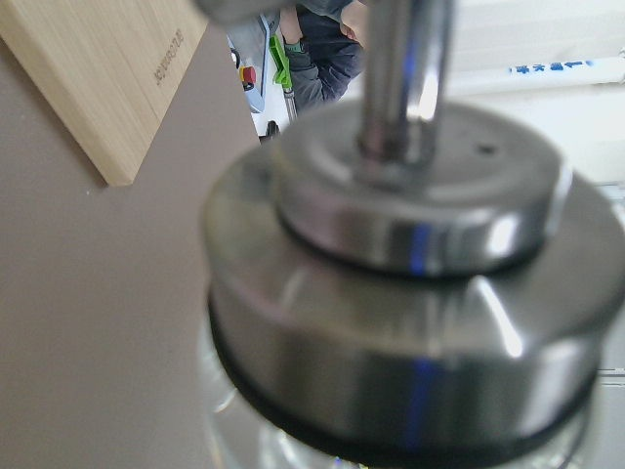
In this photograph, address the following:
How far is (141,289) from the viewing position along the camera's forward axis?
335 mm

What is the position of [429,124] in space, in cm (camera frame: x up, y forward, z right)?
(3.7, 15.3, 3.9)

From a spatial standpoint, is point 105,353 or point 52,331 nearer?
point 52,331

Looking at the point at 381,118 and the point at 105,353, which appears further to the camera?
the point at 105,353

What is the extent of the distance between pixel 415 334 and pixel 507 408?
0.125 feet

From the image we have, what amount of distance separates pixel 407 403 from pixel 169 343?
0.29 m

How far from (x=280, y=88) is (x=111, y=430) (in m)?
1.01

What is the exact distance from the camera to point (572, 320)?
0.449 ft

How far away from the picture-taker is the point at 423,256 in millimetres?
140

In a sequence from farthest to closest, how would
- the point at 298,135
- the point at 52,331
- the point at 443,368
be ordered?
the point at 52,331, the point at 298,135, the point at 443,368

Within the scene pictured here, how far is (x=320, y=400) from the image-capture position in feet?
0.43

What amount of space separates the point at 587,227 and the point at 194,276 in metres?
0.34

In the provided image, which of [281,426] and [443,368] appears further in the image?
[281,426]

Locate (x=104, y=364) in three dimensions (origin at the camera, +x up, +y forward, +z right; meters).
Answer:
(-0.085, 0.291, -0.134)

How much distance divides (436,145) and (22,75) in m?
0.21

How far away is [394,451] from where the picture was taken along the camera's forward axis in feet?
0.43

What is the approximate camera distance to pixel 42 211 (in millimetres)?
245

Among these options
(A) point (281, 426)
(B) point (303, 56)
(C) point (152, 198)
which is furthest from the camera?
(B) point (303, 56)

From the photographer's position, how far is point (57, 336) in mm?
252

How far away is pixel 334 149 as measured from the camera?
0.548 ft

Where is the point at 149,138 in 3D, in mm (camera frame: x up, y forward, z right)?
(68, 324, -117)

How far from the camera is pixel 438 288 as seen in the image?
0.454ft
